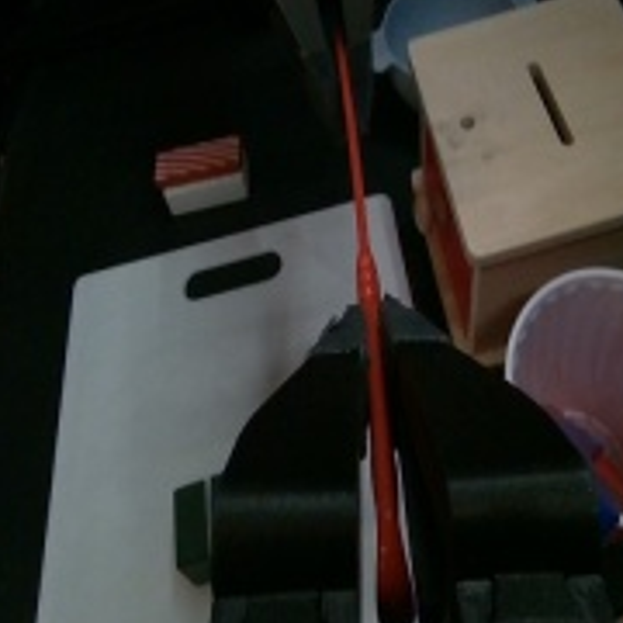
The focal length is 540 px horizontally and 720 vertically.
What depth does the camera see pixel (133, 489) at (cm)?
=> 37.5 cm
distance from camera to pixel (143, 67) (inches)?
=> 23.0 in
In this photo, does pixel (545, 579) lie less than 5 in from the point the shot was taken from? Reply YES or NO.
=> YES
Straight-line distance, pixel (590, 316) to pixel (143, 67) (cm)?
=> 48.8 cm
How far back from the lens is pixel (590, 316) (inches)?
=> 11.5 in
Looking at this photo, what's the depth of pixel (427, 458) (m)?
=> 0.084 m
